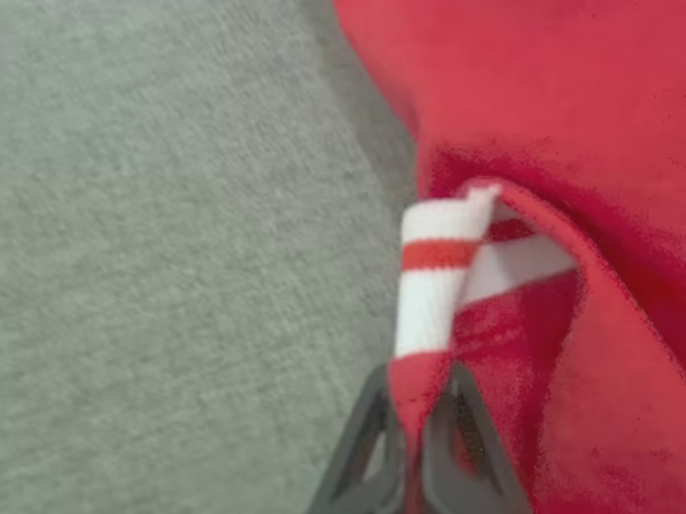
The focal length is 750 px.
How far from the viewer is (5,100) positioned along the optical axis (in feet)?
0.534

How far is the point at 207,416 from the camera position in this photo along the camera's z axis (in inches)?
4.42

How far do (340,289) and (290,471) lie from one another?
3.3 centimetres

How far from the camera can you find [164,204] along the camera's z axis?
140mm

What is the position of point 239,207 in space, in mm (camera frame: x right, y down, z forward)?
(-18, -9, 139)

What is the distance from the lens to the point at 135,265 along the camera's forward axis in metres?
0.131

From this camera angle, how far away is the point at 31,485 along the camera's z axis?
0.351 ft

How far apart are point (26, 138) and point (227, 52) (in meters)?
0.045

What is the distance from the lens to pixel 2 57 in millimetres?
173

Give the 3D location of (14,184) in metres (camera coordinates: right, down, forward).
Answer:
(-0.061, -0.013, 0.146)

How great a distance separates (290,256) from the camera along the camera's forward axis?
0.131 m

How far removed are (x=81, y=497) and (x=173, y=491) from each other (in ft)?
0.043

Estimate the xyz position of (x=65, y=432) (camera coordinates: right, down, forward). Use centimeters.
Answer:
(-4.2, 2.6, 11.2)

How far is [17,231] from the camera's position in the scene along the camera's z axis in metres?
0.138

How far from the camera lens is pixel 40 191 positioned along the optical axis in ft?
0.473
